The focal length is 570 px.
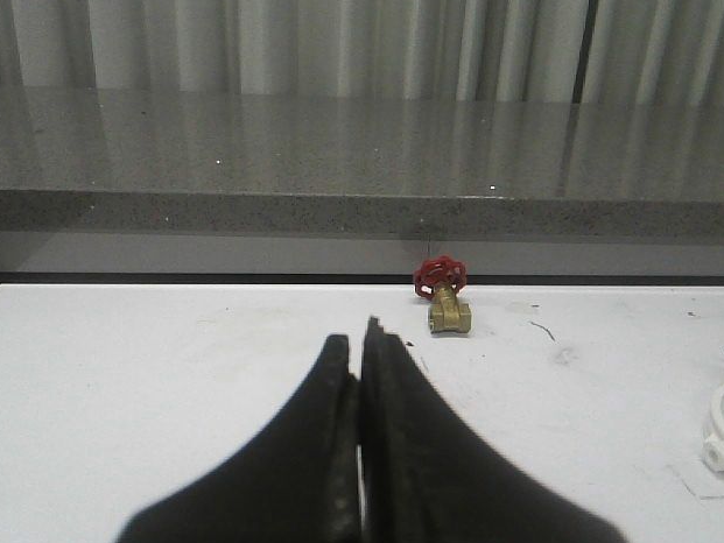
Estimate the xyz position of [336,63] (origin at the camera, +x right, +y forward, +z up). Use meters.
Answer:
(-0.050, 1.092, 0.403)

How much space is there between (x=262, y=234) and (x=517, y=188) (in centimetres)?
26.2

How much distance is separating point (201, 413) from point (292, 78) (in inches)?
33.82

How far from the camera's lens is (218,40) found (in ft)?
3.537

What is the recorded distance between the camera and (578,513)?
6.3cm

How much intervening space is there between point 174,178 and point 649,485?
477mm

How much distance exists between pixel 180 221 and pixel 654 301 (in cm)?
47.1

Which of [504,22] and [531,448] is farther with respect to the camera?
[504,22]

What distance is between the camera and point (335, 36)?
1.069 metres

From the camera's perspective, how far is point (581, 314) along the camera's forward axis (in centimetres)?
54.2

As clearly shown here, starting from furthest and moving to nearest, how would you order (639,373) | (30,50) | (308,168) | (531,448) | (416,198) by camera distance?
(30,50) → (308,168) → (416,198) → (639,373) → (531,448)

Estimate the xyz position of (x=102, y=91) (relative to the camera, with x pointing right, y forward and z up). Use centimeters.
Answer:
(-47.1, 103.3, 32.7)

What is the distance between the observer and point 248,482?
67 millimetres

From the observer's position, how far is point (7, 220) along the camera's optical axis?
542 mm

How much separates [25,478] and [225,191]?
0.288 meters

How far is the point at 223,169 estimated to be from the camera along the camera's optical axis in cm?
60.8

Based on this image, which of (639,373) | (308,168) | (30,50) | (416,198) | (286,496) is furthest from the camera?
(30,50)

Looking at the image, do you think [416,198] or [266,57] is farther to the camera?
[266,57]

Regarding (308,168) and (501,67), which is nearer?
(308,168)

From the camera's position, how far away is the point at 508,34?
3.538ft

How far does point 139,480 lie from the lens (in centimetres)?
34.2

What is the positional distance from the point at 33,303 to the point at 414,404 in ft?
1.739

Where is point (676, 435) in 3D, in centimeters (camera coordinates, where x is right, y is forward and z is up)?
(21.4, 39.5, -11.1)
